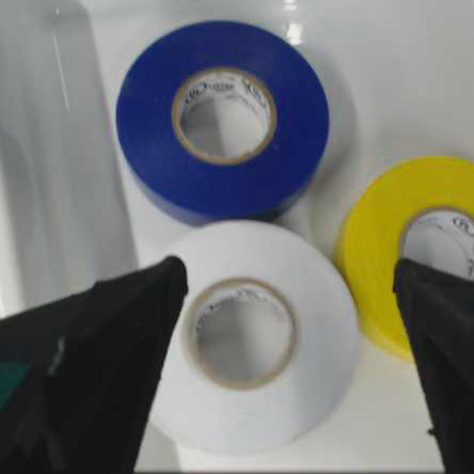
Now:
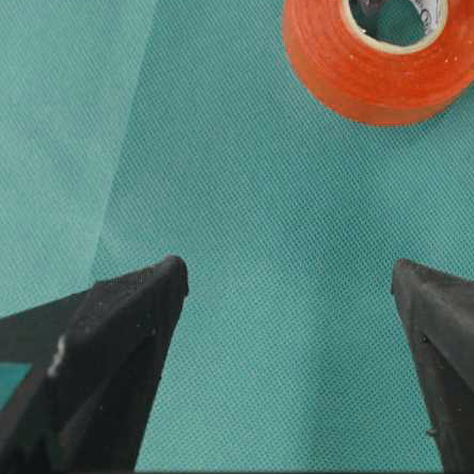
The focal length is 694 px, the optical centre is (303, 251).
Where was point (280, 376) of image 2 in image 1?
out of view
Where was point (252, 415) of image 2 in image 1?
out of view
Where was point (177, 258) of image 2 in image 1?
on the gripper
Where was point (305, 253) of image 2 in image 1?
out of view
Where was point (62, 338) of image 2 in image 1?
on the gripper
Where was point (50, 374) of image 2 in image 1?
on the gripper
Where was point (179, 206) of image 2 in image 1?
out of view
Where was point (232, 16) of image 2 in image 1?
out of view
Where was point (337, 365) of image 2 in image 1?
out of view
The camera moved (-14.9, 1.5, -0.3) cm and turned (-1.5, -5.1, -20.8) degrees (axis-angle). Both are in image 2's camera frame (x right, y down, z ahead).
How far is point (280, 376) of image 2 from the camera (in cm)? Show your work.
In image 1: out of view, so can't triangulate
Depth by eye ≈ 22.5 cm
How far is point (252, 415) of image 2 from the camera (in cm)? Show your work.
In image 1: out of view, so can't triangulate
Depth by eye ≈ 22.2 cm
